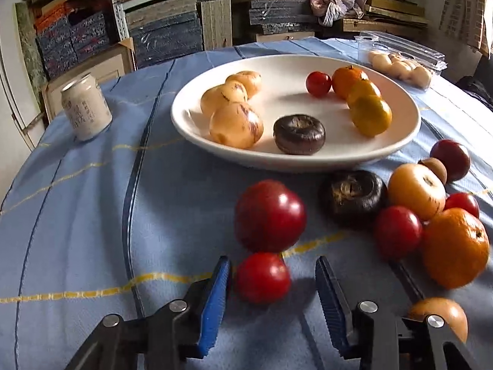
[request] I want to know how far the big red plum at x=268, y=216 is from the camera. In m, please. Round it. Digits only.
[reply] 0.11
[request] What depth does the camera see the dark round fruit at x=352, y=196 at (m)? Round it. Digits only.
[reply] 0.14
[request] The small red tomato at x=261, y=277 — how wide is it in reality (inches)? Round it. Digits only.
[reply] 1
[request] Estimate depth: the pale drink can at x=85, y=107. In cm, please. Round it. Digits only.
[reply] 22
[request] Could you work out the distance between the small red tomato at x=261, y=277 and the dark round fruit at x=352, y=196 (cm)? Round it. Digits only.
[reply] 8
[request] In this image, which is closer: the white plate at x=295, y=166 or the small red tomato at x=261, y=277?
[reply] small red tomato
